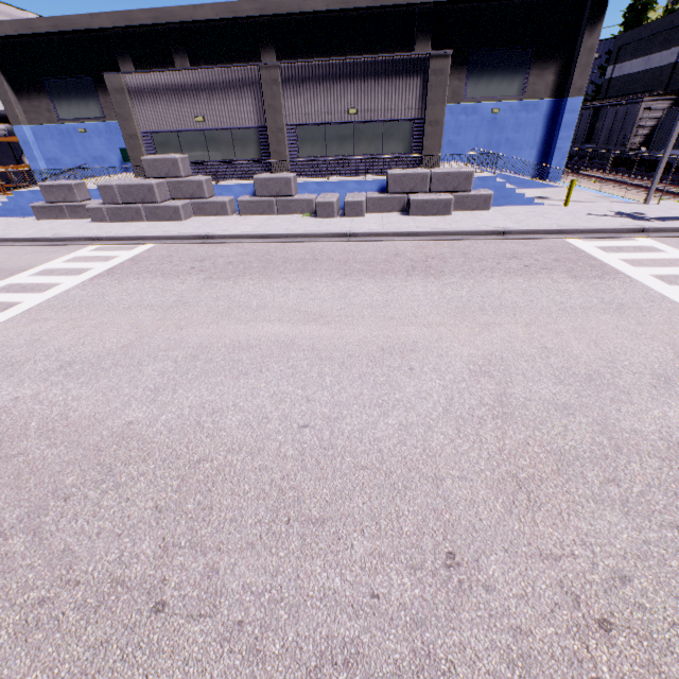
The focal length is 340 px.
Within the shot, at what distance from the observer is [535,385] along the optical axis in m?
5.55

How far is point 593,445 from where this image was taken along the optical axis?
4.48 m

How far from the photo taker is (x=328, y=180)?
56.8 feet

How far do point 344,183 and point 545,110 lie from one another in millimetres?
16654

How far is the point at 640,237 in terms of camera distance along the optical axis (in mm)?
12438

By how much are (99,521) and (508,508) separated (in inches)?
181

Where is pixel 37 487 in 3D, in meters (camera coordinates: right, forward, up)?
(-3.77, 4.24, -1.85)

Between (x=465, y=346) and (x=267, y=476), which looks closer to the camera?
(x=267, y=476)

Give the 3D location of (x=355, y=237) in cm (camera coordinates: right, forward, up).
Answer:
(67, 1374, 414)

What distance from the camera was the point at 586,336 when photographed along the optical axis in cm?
678

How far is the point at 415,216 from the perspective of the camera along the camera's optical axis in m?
15.7

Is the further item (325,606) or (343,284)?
(343,284)

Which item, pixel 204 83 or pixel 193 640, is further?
pixel 204 83

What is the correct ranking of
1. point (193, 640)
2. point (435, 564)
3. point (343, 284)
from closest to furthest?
point (193, 640) < point (435, 564) < point (343, 284)

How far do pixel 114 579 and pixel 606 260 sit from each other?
44.6 feet

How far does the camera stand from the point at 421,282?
9.53 meters

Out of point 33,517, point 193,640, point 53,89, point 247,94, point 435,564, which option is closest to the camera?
point 193,640

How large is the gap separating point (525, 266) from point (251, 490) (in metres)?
10.00

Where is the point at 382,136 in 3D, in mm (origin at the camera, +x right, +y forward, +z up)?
(2219, 17531, 10491)

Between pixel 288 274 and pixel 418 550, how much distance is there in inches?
337

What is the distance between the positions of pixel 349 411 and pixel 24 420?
506cm

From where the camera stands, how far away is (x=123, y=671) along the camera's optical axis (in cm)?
273

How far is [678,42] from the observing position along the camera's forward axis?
27328 millimetres
